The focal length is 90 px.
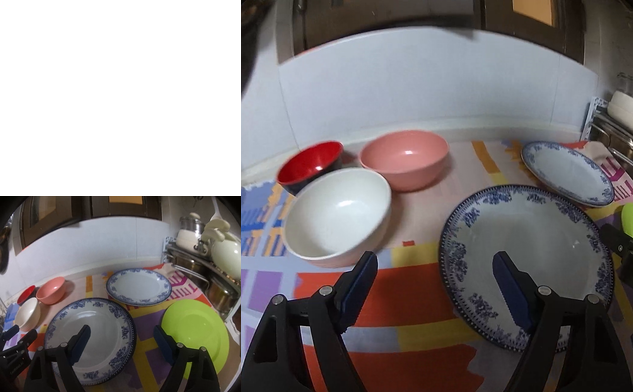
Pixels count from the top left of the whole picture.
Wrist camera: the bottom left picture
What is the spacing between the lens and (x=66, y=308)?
0.741 feet

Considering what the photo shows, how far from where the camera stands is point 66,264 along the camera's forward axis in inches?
12.37

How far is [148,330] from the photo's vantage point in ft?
0.606

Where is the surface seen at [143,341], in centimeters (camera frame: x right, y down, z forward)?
(4.2, 8.2, 16.7)

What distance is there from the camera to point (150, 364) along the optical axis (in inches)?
5.10

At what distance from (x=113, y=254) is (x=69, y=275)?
8.04 inches

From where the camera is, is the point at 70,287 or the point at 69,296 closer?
the point at 69,296

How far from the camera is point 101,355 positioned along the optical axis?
0.146 metres

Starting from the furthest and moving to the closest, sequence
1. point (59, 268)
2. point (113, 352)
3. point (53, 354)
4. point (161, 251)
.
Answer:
point (161, 251) > point (59, 268) > point (113, 352) > point (53, 354)

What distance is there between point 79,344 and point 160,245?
0.480 metres

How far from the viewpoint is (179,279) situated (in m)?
0.316

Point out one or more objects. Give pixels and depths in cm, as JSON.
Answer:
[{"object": "large blue-rimmed plate", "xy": [104, 334], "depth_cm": 18.3}, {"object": "lime plate", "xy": [196, 339], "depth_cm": 14.5}]

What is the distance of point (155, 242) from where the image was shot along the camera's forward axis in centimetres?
35.2

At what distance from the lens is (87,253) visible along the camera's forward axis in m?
0.317

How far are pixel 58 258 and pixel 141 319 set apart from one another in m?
0.375

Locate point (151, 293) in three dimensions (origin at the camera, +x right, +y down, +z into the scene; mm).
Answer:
(88, -18, 267)

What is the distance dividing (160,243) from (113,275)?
277 millimetres

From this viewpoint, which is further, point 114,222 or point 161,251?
point 161,251
